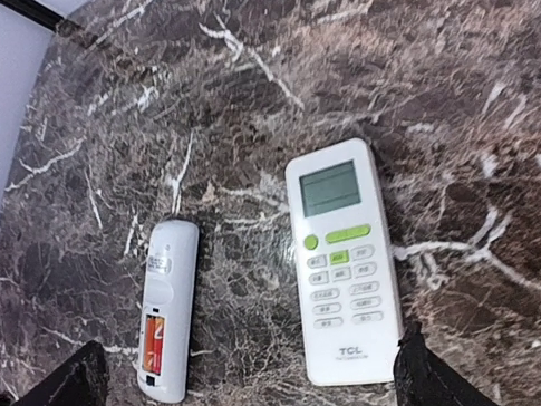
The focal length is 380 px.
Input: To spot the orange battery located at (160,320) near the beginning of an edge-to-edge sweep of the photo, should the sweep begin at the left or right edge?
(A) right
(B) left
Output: (B)
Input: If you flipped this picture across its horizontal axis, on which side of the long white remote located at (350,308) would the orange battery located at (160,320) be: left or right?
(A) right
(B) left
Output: (B)
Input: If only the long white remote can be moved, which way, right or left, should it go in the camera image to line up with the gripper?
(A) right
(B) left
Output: (B)
